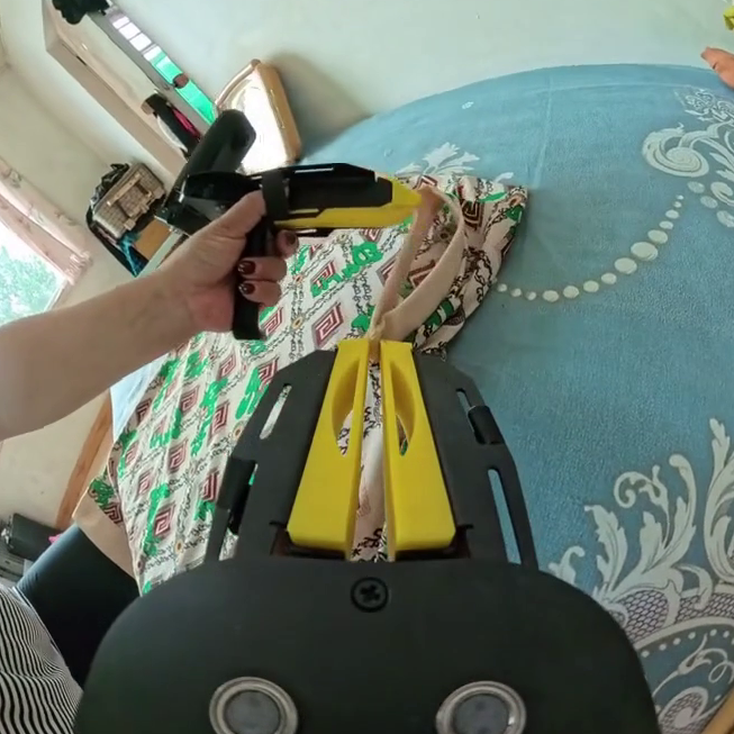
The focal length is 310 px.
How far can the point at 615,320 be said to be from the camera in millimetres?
150

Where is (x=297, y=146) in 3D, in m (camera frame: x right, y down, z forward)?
(-0.197, -0.610, 0.734)

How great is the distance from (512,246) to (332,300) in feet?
0.59

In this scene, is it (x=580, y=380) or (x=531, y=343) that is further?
(x=531, y=343)

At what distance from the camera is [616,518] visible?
0.354 ft

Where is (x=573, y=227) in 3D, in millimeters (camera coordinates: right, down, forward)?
(160, -106, 196)

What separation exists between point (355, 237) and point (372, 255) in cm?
5.7

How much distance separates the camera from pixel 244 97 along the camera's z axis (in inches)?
26.61

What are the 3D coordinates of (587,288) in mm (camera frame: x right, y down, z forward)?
(144, -50, 171)

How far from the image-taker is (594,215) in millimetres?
190

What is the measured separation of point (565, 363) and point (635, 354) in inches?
1.64

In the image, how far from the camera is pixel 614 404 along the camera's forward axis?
133mm

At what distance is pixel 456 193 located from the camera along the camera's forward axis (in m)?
0.28

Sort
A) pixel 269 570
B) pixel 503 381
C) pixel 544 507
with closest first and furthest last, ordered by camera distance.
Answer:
1. pixel 269 570
2. pixel 544 507
3. pixel 503 381

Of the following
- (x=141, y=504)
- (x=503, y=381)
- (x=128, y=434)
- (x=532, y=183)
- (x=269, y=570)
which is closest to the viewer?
(x=269, y=570)

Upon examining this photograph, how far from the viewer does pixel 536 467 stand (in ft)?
0.47

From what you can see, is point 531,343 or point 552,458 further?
point 531,343

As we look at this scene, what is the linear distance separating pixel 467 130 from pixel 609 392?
40.5 cm

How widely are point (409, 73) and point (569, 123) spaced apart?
44.9cm

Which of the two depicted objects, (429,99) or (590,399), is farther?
(429,99)

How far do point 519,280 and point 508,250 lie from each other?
0.117 feet

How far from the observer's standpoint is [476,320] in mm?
210

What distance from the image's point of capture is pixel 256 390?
12.22 inches
